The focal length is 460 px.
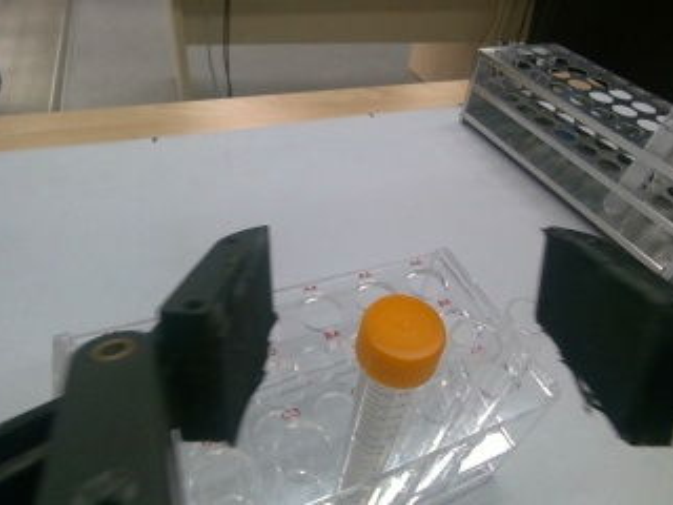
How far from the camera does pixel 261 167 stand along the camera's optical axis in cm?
36.6

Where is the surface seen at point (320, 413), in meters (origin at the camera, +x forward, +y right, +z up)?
(0.146, -0.005, -0.051)

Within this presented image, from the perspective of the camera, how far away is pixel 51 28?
7.577 ft

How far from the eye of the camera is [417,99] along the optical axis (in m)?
0.525

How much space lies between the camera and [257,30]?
4.736 feet

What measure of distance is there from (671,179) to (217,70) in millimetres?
1663

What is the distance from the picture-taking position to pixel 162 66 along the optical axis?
6.913 feet

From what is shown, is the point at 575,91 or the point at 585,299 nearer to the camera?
the point at 585,299

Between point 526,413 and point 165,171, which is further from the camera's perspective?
point 165,171

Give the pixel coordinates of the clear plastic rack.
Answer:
[451,289]

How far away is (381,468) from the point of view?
0.478 ft

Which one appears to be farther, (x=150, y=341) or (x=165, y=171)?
(x=165, y=171)

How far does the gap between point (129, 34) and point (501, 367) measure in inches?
106.43

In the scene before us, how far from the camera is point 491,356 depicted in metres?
0.165

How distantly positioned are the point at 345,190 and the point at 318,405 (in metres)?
0.227

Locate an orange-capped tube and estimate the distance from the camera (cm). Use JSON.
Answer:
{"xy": [392, 384], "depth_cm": 10.8}

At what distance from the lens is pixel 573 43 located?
126.1cm

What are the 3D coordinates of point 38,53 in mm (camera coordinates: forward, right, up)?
(2079, -1317, 882)

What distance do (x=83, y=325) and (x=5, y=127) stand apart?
0.891ft
